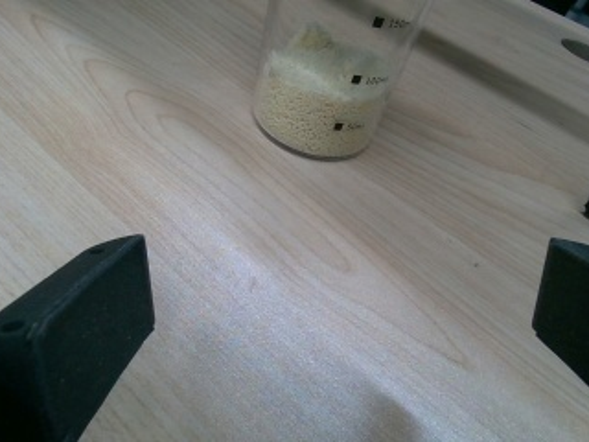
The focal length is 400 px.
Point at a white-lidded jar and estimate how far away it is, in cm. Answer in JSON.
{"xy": [337, 43], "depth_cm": 13.9}
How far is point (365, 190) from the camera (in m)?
0.170
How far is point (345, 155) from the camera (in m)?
0.175
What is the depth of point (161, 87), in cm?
18.4
